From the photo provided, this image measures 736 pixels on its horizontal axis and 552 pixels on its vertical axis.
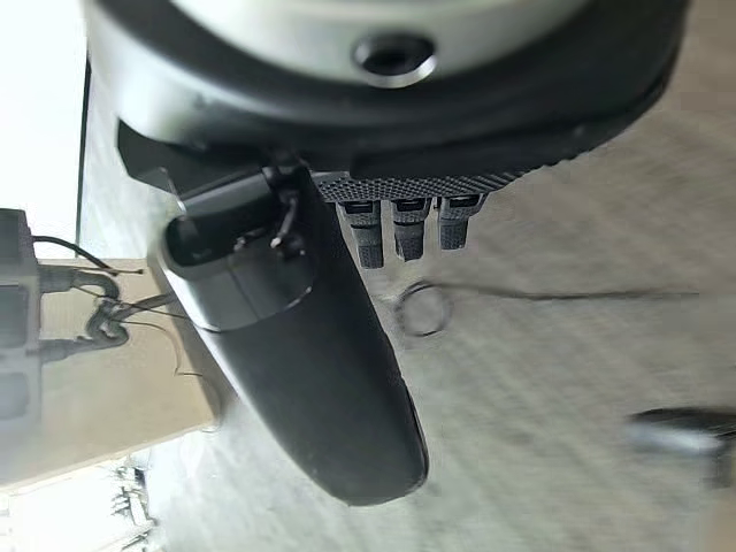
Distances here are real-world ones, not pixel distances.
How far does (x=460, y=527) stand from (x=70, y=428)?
137.4cm

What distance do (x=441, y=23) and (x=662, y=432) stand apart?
2.326ft

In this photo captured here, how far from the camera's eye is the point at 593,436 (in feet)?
1.954

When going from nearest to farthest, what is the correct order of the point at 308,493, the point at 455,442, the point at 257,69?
the point at 257,69 < the point at 455,442 < the point at 308,493

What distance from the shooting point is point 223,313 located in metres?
0.065

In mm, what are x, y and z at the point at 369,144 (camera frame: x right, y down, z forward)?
(0, -24, 58)

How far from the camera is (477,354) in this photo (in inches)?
28.70

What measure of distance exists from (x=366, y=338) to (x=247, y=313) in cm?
3.0

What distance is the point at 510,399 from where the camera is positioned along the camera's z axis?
689 millimetres

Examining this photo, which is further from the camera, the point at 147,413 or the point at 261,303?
the point at 147,413

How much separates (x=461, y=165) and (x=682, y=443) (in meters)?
0.692

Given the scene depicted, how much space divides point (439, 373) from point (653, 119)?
59.6 cm

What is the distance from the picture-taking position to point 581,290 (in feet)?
1.938

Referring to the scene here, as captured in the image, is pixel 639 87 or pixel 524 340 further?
pixel 524 340

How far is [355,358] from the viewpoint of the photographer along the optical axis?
0.082m

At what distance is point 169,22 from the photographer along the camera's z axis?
4.1cm

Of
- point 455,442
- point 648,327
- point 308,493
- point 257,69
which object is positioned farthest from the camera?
point 308,493

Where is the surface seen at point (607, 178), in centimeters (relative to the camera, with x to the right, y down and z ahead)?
(38.6, -17.5, 55.6)

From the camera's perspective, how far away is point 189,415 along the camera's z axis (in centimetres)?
150.2

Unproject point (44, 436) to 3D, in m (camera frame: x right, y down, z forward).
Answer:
(-1.121, 0.516, 1.183)

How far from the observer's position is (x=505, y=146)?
0.197ft

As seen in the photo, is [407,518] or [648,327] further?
[407,518]
